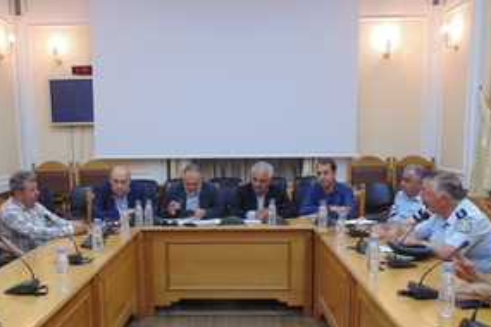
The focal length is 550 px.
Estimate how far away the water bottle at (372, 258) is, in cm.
303.5
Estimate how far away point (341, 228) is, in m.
3.82
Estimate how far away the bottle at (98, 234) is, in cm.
367.2
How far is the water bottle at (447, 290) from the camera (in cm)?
235.1
